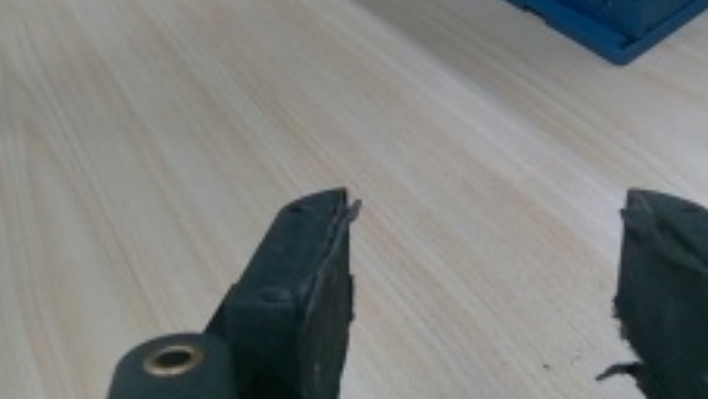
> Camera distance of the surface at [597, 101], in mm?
217
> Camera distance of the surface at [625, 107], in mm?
212
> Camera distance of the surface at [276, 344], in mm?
73
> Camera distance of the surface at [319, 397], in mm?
79
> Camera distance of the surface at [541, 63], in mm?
236
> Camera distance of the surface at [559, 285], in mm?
178
